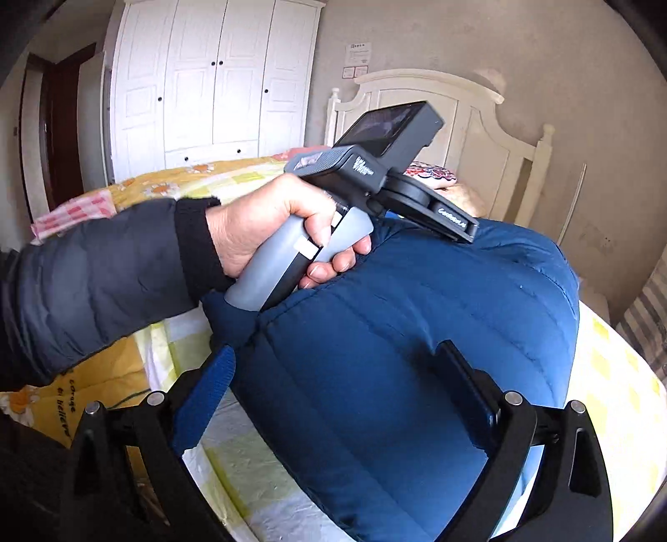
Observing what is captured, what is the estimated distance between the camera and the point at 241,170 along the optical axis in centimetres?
51.9

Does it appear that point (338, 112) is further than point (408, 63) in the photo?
Yes

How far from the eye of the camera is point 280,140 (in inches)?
81.16

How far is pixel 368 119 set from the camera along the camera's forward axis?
0.725 ft

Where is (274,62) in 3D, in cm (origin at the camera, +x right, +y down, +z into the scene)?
(-51.3, -178.4, 155.3)

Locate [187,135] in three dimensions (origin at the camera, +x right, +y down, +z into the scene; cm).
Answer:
(-115.0, -109.1, 154.3)

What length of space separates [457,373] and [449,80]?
142.2 centimetres

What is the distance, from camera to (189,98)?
4.470ft

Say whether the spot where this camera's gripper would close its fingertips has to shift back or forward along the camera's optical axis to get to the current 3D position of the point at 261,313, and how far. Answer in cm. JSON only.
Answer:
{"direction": "forward", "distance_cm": 3.8}

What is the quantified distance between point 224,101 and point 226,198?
1.824 metres

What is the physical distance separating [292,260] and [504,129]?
124.4 cm

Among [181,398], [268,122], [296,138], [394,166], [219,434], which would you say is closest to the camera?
[181,398]

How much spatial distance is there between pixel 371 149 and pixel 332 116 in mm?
1900

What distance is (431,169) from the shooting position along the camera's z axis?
3.212ft

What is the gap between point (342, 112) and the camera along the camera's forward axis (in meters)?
1.624

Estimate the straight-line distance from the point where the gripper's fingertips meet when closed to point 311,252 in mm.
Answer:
74

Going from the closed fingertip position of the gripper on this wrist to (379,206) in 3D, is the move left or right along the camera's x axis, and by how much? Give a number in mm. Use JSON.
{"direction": "right", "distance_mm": 31}

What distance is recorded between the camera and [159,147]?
4.747ft

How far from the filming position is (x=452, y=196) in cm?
96.0

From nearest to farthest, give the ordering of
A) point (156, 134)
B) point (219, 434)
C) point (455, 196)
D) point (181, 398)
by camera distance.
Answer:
point (181, 398)
point (219, 434)
point (455, 196)
point (156, 134)

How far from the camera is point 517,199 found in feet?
2.979

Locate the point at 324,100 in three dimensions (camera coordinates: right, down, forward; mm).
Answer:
(-92, -1466, 1794)

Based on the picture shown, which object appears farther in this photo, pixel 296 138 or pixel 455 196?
pixel 296 138

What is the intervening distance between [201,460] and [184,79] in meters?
2.196

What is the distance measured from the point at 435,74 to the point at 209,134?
1.683 metres

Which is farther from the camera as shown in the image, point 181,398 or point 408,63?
point 408,63

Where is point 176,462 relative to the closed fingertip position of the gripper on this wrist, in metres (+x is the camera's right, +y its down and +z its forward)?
(-0.040, 0.009, -0.088)
